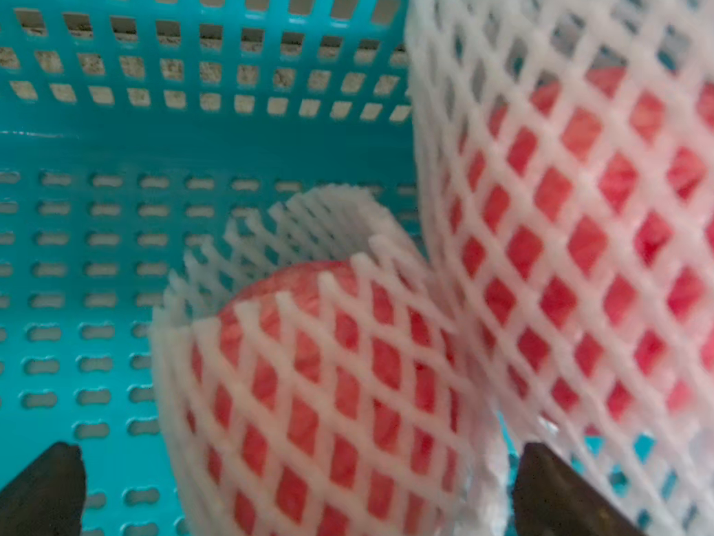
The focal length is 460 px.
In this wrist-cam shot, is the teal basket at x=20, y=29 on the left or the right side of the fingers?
Left for the teal basket at x=20, y=29.
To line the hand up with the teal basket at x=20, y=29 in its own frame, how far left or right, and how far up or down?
Shift 68 mm to the left and 72 mm up.
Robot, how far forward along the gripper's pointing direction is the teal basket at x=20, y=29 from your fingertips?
Looks like 57 mm.
